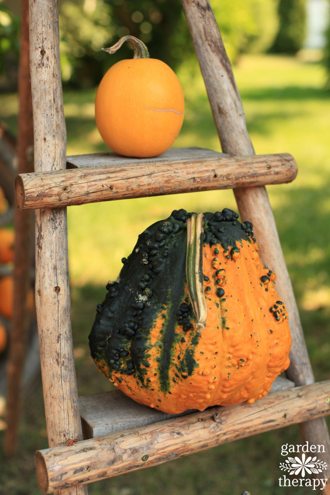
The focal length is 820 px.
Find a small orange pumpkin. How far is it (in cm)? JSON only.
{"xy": [138, 104], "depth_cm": 104.6}
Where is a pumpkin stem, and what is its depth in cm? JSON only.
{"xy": [196, 268], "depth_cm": 94.3}
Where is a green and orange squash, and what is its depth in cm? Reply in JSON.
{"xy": [193, 317], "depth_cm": 95.2}
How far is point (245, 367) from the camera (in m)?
0.971
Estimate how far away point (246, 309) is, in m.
0.980
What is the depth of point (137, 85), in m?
1.044
